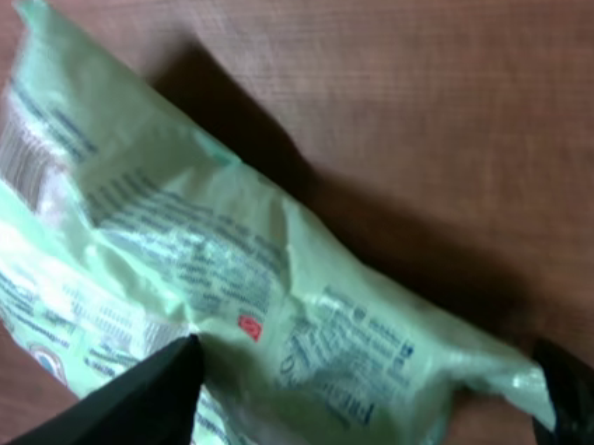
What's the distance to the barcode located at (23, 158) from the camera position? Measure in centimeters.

9.9

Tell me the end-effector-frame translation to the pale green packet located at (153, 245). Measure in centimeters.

left 4.3, then up 2.3, then forward 0.7

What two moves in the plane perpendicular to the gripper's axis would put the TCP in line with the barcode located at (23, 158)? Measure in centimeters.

left 7.5, then up 3.7

